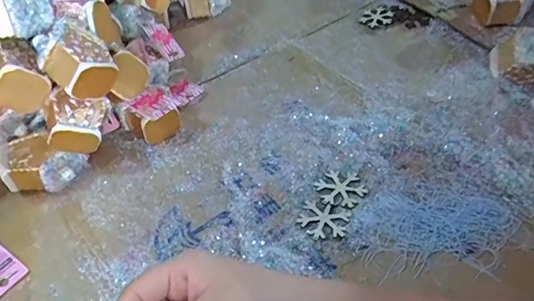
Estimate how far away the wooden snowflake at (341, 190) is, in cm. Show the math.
Endpoints: (314, 185), (368, 192)
True span ≈ 6.0 cm
Apparent span = sqrt((368 - 314)^2 + (192 - 185)^2) = 54 px
Focal length ≈ 430 px
Depth = focal length * true span / apparent span = 430 * 6.0 / 54 = 47.8 cm
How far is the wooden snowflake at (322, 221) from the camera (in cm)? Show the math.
Endpoints: (296, 220), (349, 220)
True span ≈ 5.5 cm
Apparent span = 349 - 296 = 53 px
Depth = focal length * true span / apparent span = 430 * 5.5 / 53 = 44.6 cm
